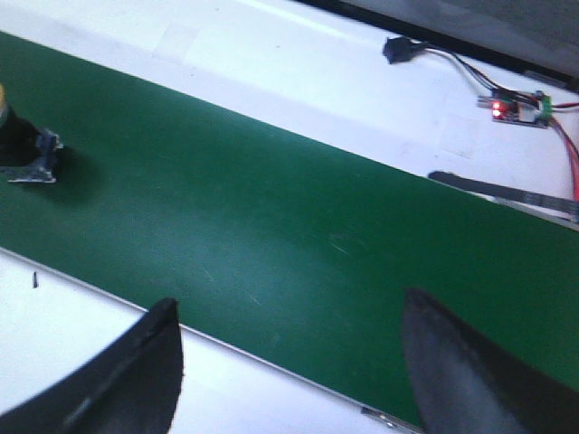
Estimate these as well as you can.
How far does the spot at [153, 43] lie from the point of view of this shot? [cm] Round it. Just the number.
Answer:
43
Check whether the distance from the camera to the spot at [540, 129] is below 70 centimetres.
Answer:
yes
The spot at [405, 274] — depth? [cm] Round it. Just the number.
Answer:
28
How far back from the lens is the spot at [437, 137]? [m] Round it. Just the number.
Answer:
0.40
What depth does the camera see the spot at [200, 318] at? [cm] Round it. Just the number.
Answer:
27
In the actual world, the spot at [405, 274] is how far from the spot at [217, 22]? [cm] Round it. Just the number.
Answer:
31
